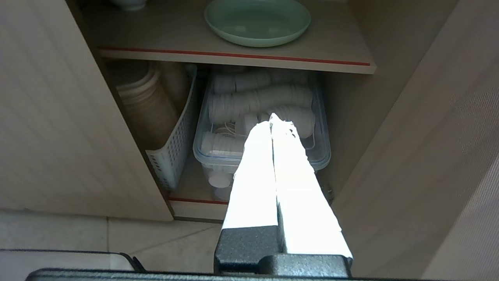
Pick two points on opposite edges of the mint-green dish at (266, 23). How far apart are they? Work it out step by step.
Real size ≈ 19.2 cm
Edges: (207, 23), (309, 23)
Size in pixels = 309 - 207 = 102 px
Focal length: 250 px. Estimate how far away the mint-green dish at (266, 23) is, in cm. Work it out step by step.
Depth = focal length * real size / size in pixels = 250 * 19.2 / 102 = 47.1 cm
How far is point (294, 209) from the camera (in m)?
0.079
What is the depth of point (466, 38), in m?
0.241
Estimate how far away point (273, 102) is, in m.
0.670
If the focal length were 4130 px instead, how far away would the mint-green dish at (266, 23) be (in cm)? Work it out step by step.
Depth = focal length * real size / size in pixels = 4130 * 19.2 / 102 = 777.4 cm
